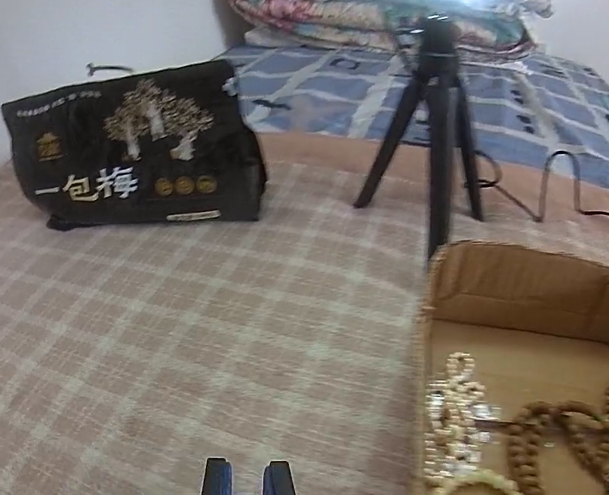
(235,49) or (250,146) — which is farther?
(235,49)

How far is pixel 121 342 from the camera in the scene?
0.299 metres

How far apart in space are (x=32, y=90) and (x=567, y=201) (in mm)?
739

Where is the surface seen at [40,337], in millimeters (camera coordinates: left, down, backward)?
(198, 61, -304)

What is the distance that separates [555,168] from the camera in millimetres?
543

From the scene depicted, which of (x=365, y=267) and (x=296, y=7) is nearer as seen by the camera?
(x=365, y=267)

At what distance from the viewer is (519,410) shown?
0.238m

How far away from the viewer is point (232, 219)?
415 mm

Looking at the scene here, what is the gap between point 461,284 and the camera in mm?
286

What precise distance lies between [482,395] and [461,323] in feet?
0.193

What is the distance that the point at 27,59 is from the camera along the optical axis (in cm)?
58.8

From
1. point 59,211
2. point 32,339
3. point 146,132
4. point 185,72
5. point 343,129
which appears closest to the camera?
point 32,339

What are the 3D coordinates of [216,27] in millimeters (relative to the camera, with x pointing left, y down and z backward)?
(199, -577, -1089)

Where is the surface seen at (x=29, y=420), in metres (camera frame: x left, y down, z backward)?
(0.176, 0.105, -0.244)

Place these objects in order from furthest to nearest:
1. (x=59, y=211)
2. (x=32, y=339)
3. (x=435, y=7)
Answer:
(x=59, y=211) → (x=32, y=339) → (x=435, y=7)

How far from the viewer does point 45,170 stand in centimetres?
39.4

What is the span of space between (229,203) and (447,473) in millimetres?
281

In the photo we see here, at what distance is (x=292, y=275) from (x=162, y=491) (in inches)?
7.37

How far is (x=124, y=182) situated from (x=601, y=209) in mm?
489

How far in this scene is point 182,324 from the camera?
1.017 ft

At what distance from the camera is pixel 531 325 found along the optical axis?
0.286 m

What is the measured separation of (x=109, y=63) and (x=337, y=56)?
1.601ft

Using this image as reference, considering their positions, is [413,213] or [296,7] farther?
[296,7]
